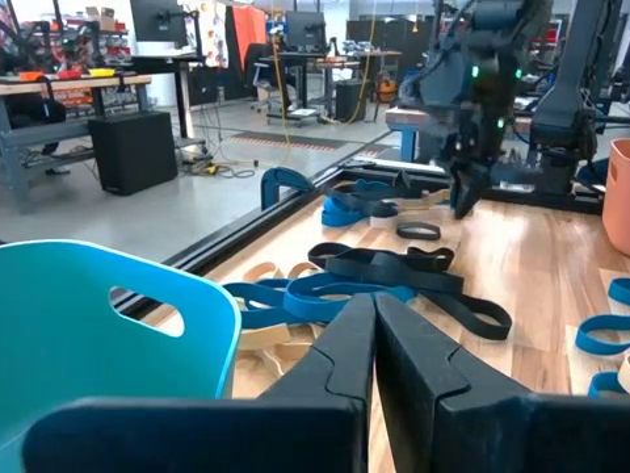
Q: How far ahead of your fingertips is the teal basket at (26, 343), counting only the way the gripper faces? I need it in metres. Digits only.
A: 0.130
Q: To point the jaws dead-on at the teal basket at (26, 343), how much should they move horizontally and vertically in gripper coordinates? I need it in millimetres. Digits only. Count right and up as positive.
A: [-206, -96]
